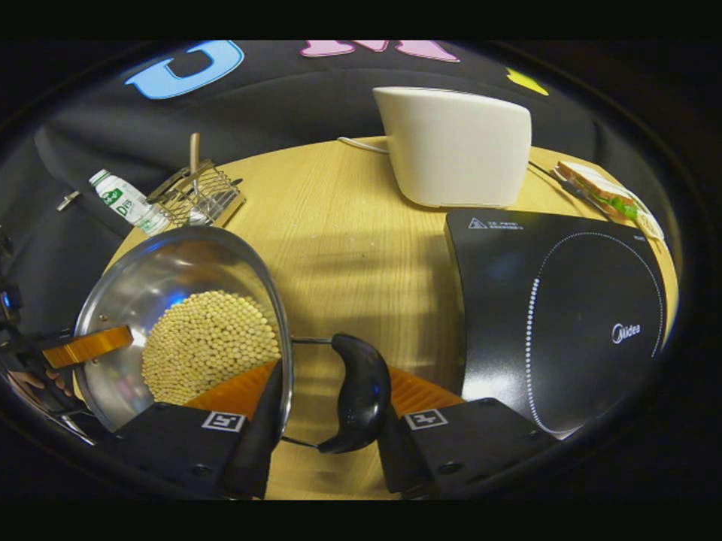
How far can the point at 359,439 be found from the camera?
73 mm

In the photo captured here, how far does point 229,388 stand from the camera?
85 millimetres

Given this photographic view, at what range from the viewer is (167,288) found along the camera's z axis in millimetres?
173

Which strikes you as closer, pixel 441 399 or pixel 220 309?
pixel 441 399

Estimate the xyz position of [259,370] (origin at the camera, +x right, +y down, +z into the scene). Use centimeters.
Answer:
(-5.8, 6.8, 11.3)

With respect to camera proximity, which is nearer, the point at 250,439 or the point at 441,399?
the point at 250,439

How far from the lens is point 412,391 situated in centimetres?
9.6

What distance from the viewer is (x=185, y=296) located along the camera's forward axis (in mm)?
182

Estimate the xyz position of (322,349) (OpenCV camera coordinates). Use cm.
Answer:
(-2.8, 6.8, 16.3)

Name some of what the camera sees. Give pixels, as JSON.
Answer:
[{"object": "black induction cooktop", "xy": [576, 315]}, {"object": "sandwich", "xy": [606, 195]}, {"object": "white appliance", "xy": [456, 146]}]

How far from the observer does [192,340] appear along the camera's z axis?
0.520 ft

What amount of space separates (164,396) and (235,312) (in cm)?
13.7

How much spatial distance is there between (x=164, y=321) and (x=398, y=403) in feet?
0.795

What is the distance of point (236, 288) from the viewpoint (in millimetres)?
181

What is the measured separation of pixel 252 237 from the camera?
0.246 metres

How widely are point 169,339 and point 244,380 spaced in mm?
141

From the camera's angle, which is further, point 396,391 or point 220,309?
point 220,309

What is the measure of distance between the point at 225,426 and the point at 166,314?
0.205 metres
